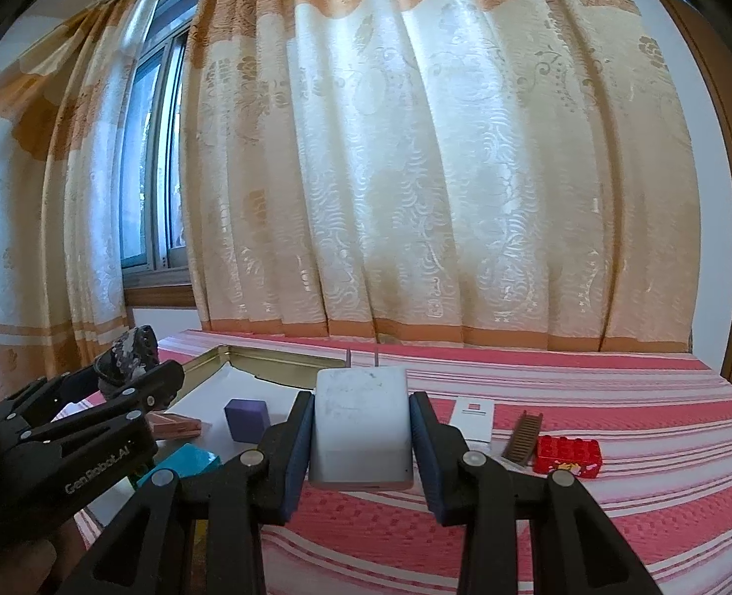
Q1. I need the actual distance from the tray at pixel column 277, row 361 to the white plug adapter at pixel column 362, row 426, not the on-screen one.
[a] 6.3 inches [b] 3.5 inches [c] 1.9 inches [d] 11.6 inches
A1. [d] 11.6 inches

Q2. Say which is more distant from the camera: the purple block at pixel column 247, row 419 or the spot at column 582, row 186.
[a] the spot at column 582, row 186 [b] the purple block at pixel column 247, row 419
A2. [a] the spot at column 582, row 186

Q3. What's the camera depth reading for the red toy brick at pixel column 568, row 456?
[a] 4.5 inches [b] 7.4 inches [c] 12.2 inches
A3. [b] 7.4 inches

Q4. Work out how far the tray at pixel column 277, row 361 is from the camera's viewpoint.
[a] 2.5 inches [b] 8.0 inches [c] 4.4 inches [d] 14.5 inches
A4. [d] 14.5 inches

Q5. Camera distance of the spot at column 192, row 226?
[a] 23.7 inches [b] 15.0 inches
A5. [a] 23.7 inches

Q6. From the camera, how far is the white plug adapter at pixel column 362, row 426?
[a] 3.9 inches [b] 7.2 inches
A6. [a] 3.9 inches

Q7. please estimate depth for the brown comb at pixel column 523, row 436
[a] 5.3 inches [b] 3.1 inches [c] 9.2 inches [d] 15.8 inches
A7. [c] 9.2 inches

